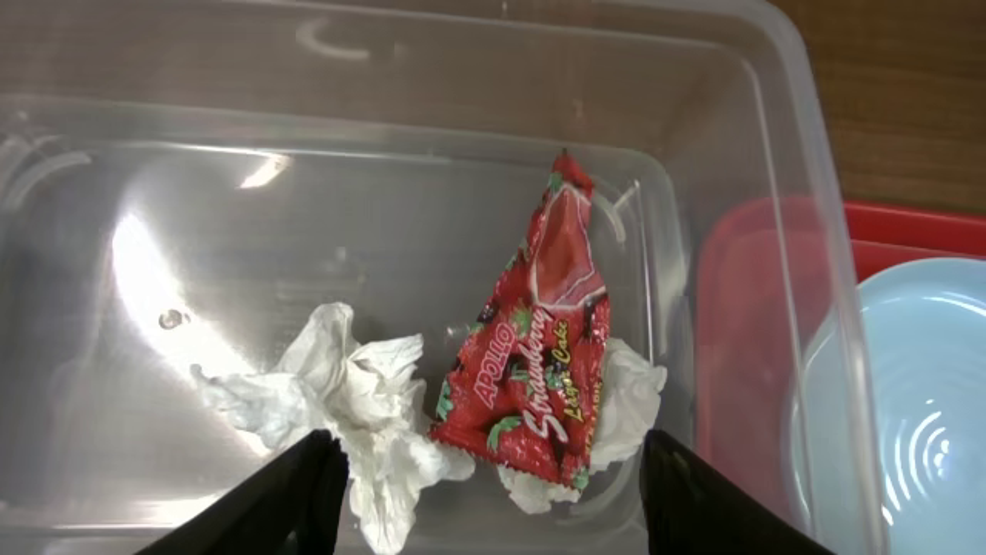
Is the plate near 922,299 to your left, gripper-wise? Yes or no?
no
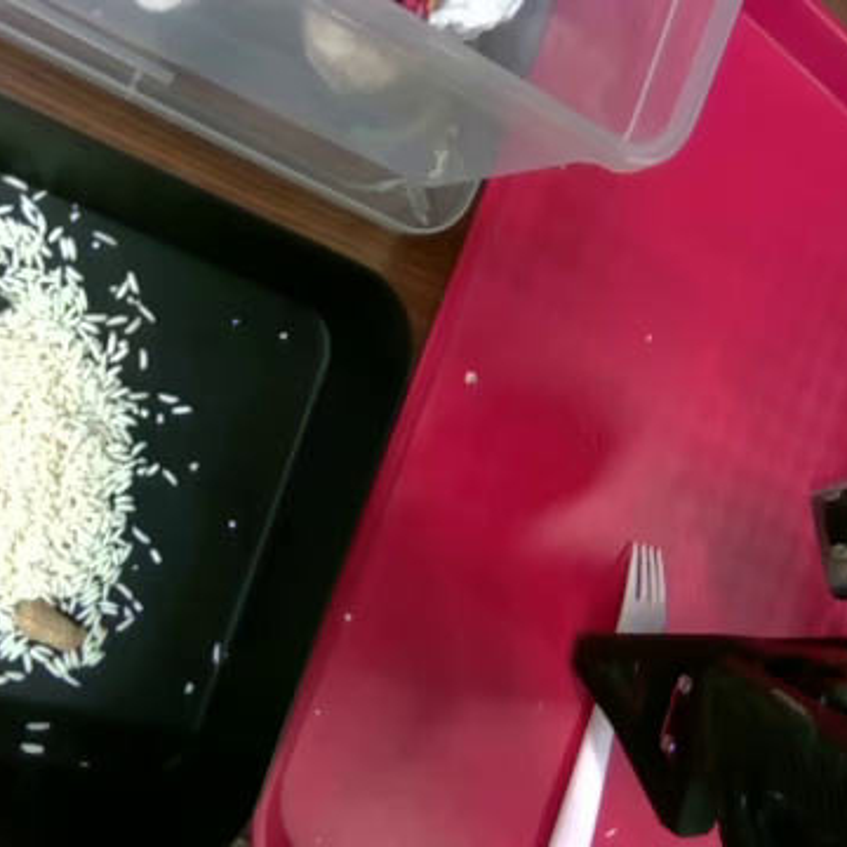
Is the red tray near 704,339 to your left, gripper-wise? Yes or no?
no
